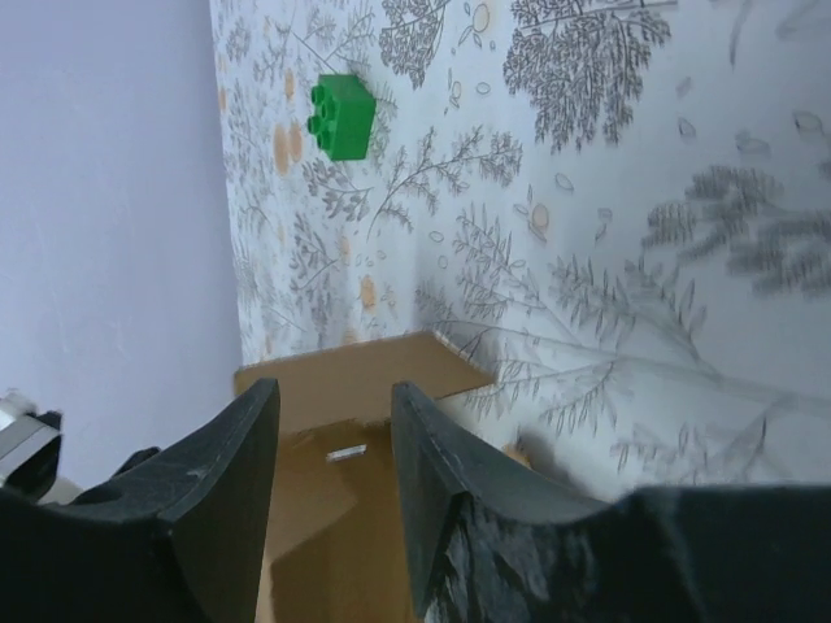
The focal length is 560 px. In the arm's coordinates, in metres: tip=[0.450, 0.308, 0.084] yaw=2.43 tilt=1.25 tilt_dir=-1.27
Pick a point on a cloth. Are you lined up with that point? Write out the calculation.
Cloth: pixel (605, 210)
Going straight down, the gripper lands at: (564, 345)
Error right in the picture ≈ 0.010 m
Error up in the picture ≈ 0.043 m
Picture right, in the arm's axes = (cos(yaw), sin(yaw)) = (cos(2.43), sin(2.43)) = (-0.757, 0.653)
Picture up, in the arm's axes = (-sin(yaw), cos(yaw)) = (-0.653, -0.757)
Move = error right * picture right + error up * picture up = 0.010 * (-0.757, 0.653) + 0.043 * (-0.653, -0.757) = (-0.036, -0.026) m
Goal = tip + move = (0.450, 0.308) + (-0.036, -0.026) = (0.414, 0.282) m
Distance to move = sqrt((-0.036)^2 + (-0.026)^2) = 0.044 m
Lined up (within 0.02 m)? 0.044 >= 0.02, so no
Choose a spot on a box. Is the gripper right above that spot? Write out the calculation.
Box: pixel (334, 580)
Going straight down, the gripper lands at: (564, 345)
Error right in the picture ≈ -0.037 m
Error up in the picture ≈ -0.106 m
Picture right, in the arm's axes = (cos(yaw), sin(yaw)) = (cos(2.43), sin(2.43)) = (-0.757, 0.653)
Picture up, in the arm's axes = (-sin(yaw), cos(yaw)) = (-0.653, -0.757)
Move = error right * picture right + error up * picture up = -0.037 * (-0.757, 0.653) + (-0.106) * (-0.653, -0.757) = (0.097, 0.056) m
Goal = tip + move = (0.450, 0.308) + (0.097, 0.056) = (0.547, 0.364) m
Distance to move = sqrt(0.097^2 + 0.056^2) = 0.112 m
Lined up (within 0.02 m)? 0.112 >= 0.02, so no
